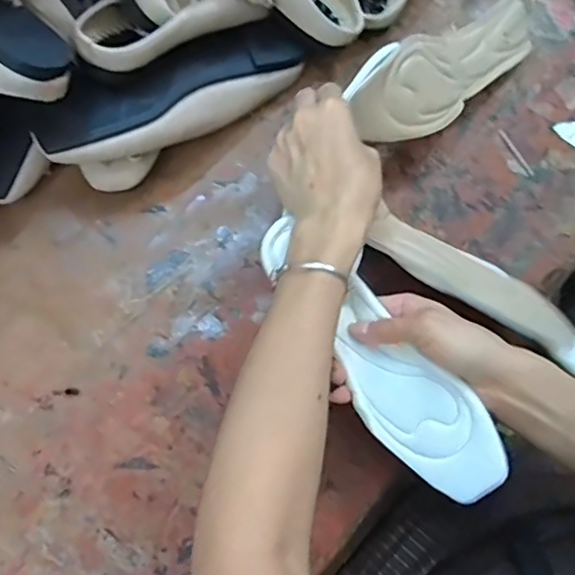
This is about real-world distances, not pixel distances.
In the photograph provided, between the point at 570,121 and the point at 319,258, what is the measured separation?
1.041ft

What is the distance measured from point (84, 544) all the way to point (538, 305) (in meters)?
0.399

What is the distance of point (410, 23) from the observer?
0.557 m

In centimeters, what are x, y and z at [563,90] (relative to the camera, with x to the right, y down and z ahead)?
(25.7, -18.3, 54.6)

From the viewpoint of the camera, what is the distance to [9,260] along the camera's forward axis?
488 mm

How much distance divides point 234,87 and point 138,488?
0.337 m

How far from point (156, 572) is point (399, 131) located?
15.63 inches

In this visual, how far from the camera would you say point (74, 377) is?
46.8cm

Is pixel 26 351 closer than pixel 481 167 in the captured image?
Yes

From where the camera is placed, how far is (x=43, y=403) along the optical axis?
462mm

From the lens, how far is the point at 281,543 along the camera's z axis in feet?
0.947

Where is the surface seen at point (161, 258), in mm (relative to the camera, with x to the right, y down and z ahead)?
(-108, -25, 496)

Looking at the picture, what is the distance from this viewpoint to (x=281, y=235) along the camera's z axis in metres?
0.418

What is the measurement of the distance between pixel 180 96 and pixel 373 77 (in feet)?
0.504

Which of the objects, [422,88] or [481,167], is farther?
[481,167]

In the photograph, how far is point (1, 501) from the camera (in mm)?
449

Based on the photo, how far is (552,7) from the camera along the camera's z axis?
556 mm

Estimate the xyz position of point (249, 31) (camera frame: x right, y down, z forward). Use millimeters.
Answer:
(-33, -217, 493)

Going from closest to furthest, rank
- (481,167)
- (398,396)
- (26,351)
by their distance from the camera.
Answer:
1. (398,396)
2. (26,351)
3. (481,167)

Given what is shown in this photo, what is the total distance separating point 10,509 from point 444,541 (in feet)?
1.175

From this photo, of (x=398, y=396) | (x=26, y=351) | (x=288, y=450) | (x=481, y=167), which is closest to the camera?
(x=288, y=450)

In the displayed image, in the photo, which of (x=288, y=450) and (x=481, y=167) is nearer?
(x=288, y=450)

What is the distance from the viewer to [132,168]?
1.545ft
